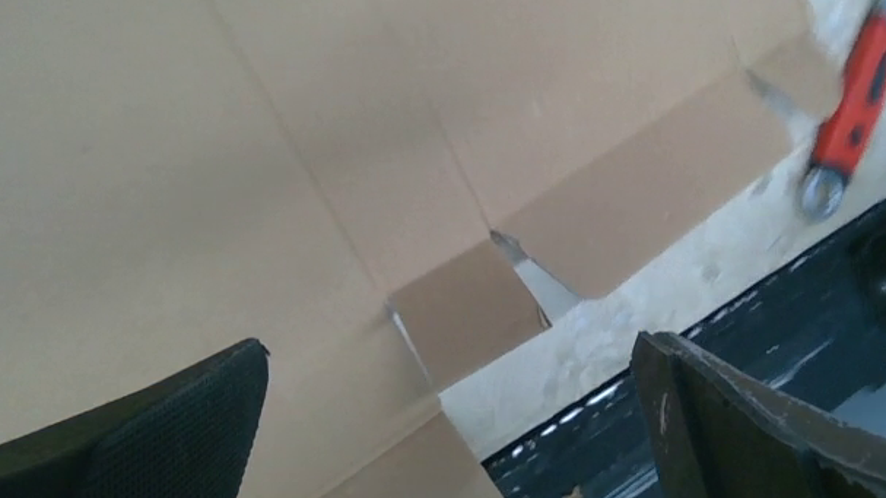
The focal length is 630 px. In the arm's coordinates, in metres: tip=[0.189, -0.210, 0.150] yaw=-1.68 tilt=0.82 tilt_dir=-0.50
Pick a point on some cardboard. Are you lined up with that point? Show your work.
Cardboard: pixel (232, 91)
Where the gripper would land if it went straight down: (352, 263)
Offset right in the picture ≈ -0.047 m
Offset up in the picture ≈ 0.072 m
Picture right, in the arm's axes = (cos(yaw), sin(yaw)) = (cos(-1.68), sin(-1.68)) = (-0.109, -0.994)
Picture up, in the arm's axes = (-sin(yaw), cos(yaw)) = (0.994, -0.109)
Move = offset right · picture right + offset up · picture up = -0.047 · (-0.109, -0.994) + 0.072 · (0.994, -0.109) = (0.077, 0.039) m
New position = tip + move = (0.189, -0.210) + (0.077, 0.039) = (0.266, -0.171) m
Length of the move = √(0.077² + 0.039²) = 0.086 m
Lined up (within 0.02 m)? 0.086 ≥ 0.02, so no
